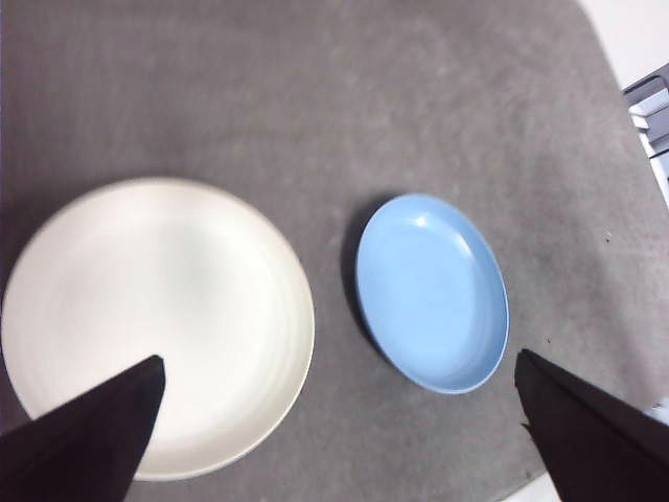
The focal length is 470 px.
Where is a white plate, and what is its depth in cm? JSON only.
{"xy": [157, 324], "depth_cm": 34.2}
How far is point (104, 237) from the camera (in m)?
0.336
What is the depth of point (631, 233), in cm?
80.9
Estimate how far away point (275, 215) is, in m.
0.423
